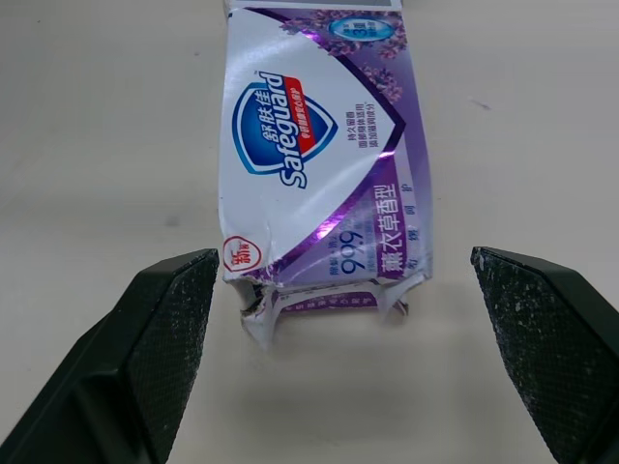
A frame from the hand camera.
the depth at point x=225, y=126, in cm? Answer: 11 cm
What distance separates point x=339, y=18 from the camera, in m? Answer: 0.13 m
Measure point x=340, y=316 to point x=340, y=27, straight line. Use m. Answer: 0.09 m
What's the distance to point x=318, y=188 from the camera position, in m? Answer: 0.10 m
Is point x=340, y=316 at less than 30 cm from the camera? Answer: yes
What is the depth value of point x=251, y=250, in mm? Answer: 95 mm
